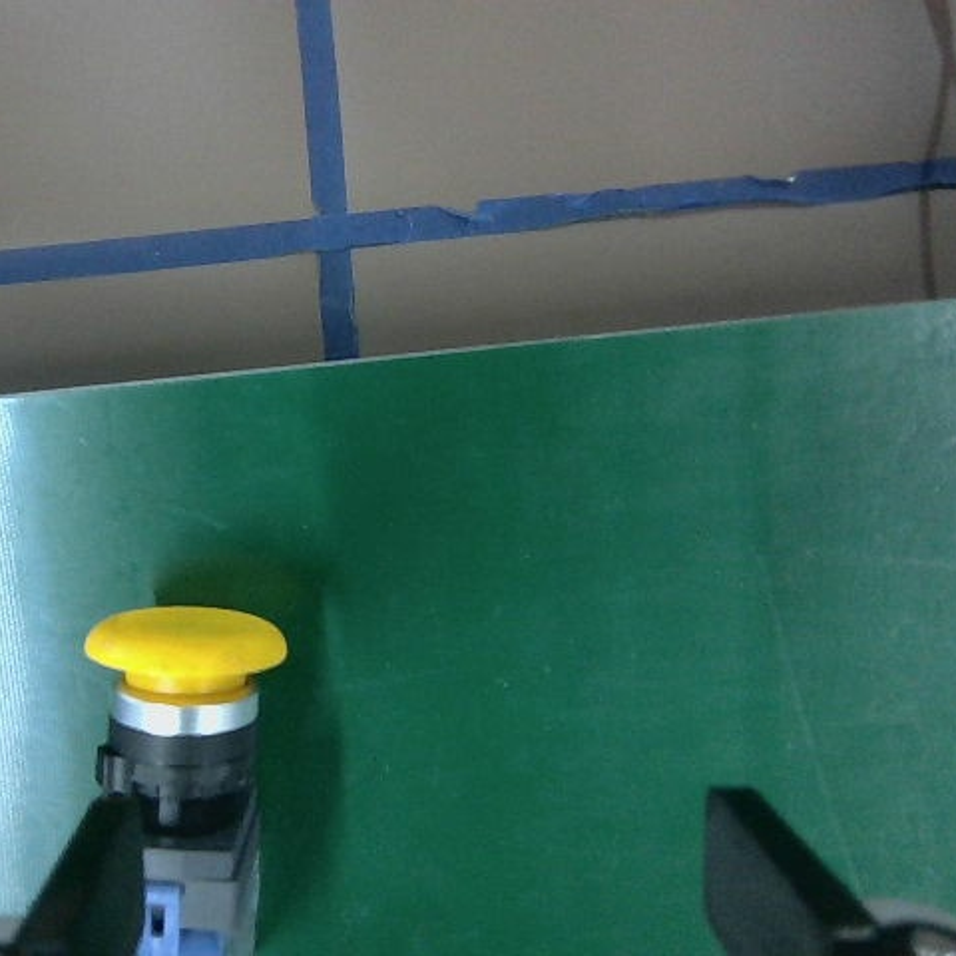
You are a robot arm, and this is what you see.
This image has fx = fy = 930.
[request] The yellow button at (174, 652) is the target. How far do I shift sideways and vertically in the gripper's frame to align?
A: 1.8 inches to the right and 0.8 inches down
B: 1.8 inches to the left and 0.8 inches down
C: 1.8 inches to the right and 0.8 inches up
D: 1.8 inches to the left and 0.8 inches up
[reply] D: 1.8 inches to the left and 0.8 inches up
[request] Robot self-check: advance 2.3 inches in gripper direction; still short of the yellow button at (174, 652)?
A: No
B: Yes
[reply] A: No
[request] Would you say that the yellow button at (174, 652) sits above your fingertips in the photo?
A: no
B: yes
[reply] B: yes
